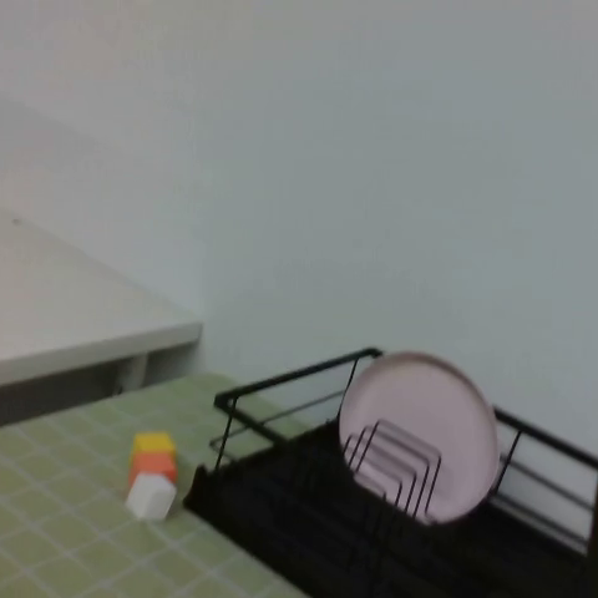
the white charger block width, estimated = 0.041 m
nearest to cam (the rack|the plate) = The rack
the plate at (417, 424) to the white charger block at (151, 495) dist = 0.282 m
